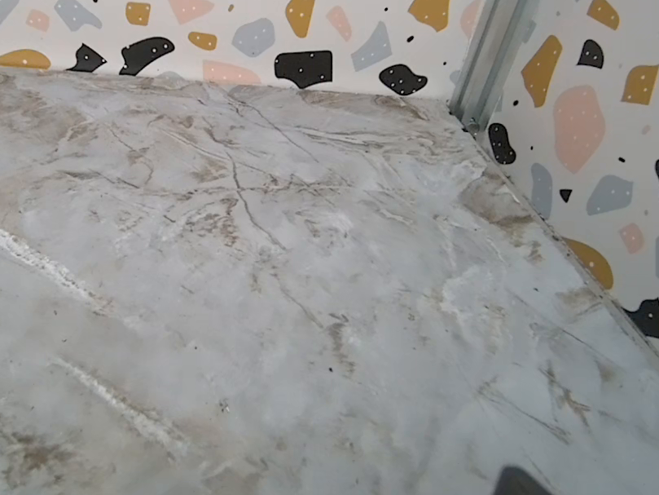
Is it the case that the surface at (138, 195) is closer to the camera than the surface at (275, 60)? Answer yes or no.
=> Yes
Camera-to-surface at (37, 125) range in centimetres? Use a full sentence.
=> The surface at (37, 125) appears at a camera distance of 34.9 cm.
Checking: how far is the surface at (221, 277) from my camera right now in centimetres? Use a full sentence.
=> From the viewpoint of this photo, the surface at (221, 277) is 29.1 cm away.
